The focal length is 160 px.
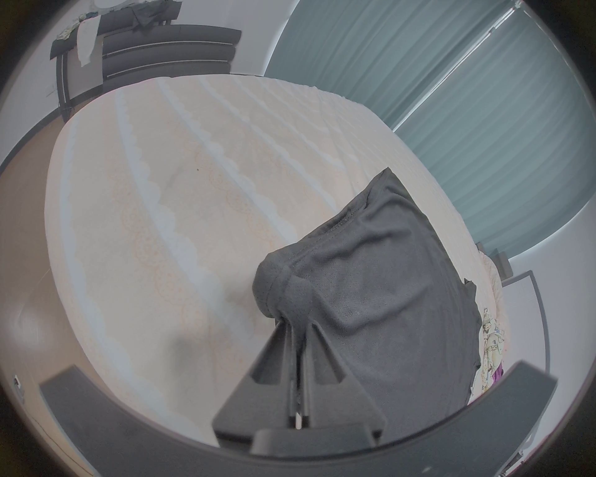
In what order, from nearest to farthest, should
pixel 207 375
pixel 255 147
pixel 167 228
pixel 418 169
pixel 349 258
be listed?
pixel 207 375 < pixel 167 228 < pixel 349 258 < pixel 255 147 < pixel 418 169

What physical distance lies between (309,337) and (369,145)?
473mm

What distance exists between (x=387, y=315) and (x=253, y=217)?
0.16m

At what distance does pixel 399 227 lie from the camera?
222 mm

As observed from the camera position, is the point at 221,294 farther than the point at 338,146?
No

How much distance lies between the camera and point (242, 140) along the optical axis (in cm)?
17.0

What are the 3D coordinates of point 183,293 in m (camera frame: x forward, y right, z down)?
(0.083, -0.070, 0.034)

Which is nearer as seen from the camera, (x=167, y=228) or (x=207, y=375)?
(x=207, y=375)

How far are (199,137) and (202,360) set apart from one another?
20.2 centimetres

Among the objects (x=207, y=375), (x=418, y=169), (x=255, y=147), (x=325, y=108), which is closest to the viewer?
(x=207, y=375)

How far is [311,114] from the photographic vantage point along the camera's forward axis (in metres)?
0.30

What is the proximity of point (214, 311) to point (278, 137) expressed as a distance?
0.22 meters

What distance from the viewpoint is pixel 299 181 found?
0.18 m

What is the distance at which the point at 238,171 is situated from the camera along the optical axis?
5.73 inches

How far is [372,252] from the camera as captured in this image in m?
0.17

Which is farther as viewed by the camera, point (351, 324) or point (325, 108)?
point (325, 108)

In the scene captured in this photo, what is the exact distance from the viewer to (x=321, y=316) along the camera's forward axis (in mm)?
113

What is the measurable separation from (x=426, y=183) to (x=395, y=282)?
68.5cm

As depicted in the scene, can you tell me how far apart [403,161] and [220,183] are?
2.221 feet

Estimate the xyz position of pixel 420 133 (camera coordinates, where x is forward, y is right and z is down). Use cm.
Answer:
(98.1, 102.1, -87.3)

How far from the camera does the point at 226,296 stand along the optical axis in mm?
95

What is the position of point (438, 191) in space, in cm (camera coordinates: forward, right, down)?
(70.4, 79.5, -26.3)

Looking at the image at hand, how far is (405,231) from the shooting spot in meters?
0.23
